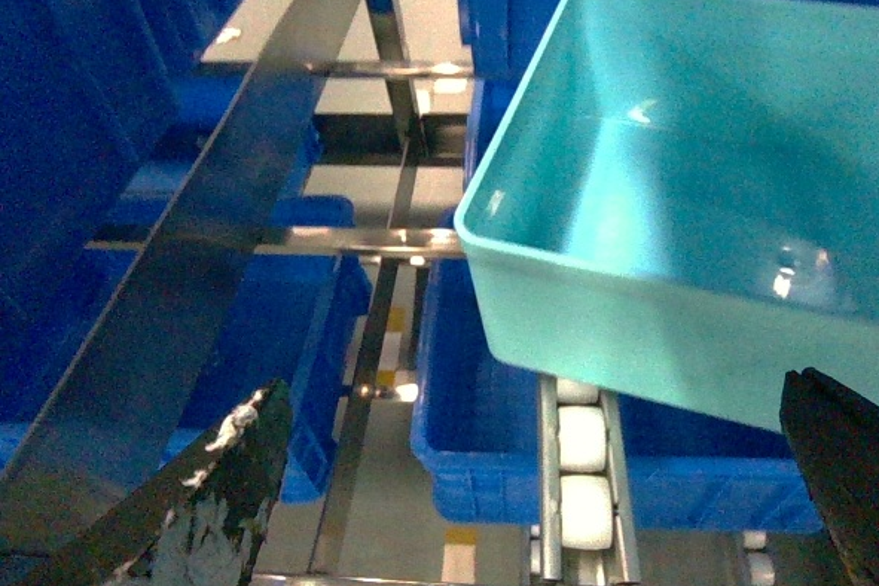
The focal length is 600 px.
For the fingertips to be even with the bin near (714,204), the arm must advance 10.5in.
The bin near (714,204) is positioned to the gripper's right.
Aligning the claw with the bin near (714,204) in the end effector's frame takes 5.3in to the right and 3.6in down.
